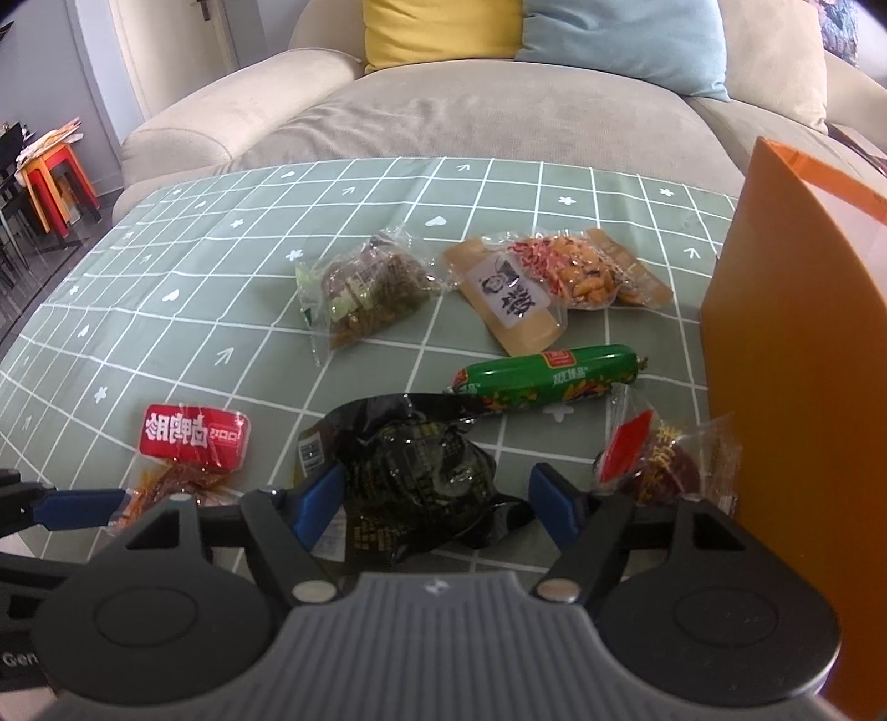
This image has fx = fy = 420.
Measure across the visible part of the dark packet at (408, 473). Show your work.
Real span ≈ 5.4 cm
Edges: (390, 395), (426, 551)
Span in the image = √((426 - 390)² + (551 - 395)²) = 160 px
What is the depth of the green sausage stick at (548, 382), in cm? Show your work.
Real span ≈ 2.2 cm
Edges: (544, 352), (552, 403)
Span in the image = √((552 - 544)² + (403 - 352)²) = 52 px
Depth = focal length · real span / span in the image = 420 · 2.2 / 52 = 17.8 cm
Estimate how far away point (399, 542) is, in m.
0.125
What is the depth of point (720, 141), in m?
0.453
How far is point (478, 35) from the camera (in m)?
0.677
